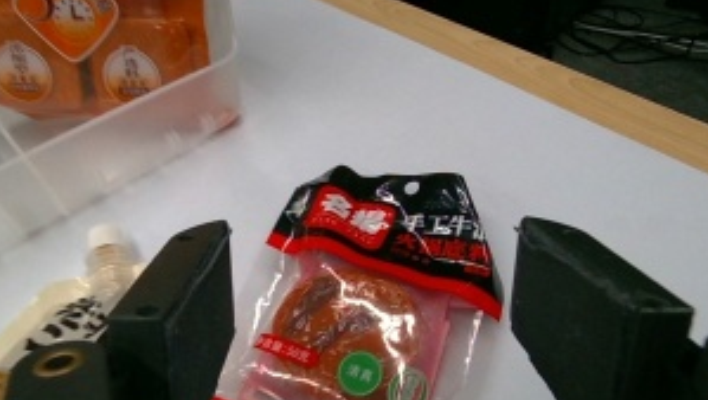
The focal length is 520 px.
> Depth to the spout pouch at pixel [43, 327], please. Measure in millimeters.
223 millimeters
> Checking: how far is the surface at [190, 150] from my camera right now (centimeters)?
33.1 centimeters
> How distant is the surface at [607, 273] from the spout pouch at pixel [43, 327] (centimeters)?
23.4 centimeters
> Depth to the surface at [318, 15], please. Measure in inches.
18.0 inches
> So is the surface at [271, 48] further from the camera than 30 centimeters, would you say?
yes
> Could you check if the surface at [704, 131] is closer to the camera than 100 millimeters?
no
